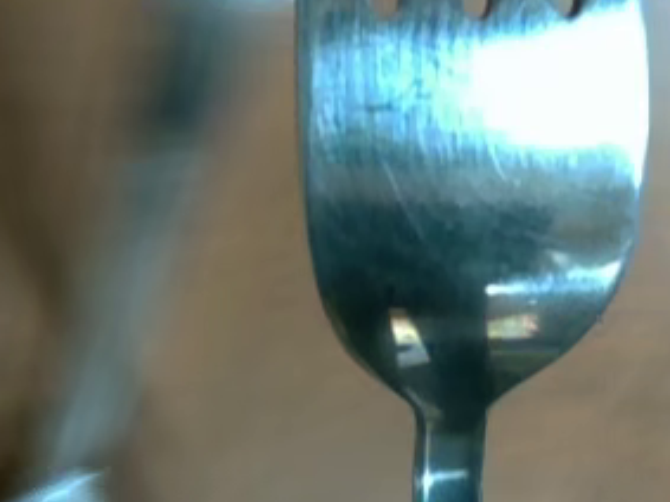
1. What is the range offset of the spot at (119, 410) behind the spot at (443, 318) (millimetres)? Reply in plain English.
Depth-wise, the spot at (119, 410) exceeds the spot at (443, 318) by 101 mm.
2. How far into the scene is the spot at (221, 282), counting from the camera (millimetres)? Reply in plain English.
From where the picture was taken, the spot at (221, 282) is about 170 mm away.
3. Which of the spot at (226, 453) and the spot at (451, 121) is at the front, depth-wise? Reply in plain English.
When the spot at (226, 453) and the spot at (451, 121) are compared by distance to the camera, the closer is the spot at (451, 121).
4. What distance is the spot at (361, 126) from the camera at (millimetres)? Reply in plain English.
Measured from the camera, the spot at (361, 126) is 74 mm away.
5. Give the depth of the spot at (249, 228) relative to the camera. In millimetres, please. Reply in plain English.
Judging by eye, the spot at (249, 228) is 166 mm from the camera.
